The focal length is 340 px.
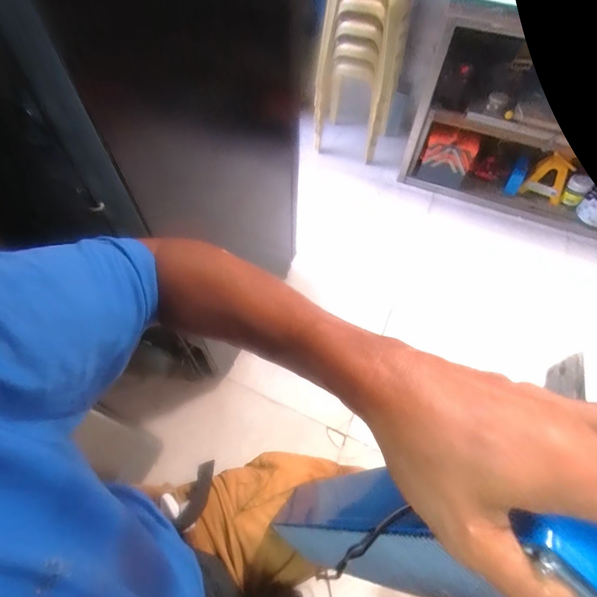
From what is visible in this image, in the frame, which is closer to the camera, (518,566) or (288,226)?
(518,566)

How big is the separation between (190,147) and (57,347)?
30.03 inches

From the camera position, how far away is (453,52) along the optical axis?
1067 mm

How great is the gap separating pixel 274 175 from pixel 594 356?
4.435 ft

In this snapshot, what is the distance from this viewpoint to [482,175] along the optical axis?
4.528 feet

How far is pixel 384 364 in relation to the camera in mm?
169

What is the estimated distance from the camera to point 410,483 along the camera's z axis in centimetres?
15.2

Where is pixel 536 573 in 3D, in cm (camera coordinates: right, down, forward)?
(9.6, 11.1, 13.5)

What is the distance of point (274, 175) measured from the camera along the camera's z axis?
0.93 m

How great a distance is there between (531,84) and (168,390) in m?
1.57

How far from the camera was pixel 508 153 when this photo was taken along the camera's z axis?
1311mm

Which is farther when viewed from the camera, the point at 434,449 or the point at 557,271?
the point at 557,271

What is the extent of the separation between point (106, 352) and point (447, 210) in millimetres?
1504

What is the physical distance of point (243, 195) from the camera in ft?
3.18

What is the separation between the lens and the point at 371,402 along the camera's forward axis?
0.16 metres

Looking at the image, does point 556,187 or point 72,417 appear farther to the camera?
point 556,187

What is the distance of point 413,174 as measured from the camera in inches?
56.97

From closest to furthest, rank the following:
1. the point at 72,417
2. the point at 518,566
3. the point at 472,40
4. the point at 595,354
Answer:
the point at 518,566 < the point at 72,417 < the point at 472,40 < the point at 595,354

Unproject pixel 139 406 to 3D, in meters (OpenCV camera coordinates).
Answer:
(-0.499, 0.341, 1.055)

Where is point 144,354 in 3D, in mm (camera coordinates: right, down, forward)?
(-520, 190, 1133)

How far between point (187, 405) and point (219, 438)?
0.15 metres

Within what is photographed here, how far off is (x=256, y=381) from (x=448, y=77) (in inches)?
47.68

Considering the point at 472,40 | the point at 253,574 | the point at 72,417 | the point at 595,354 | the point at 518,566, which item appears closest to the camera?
the point at 518,566
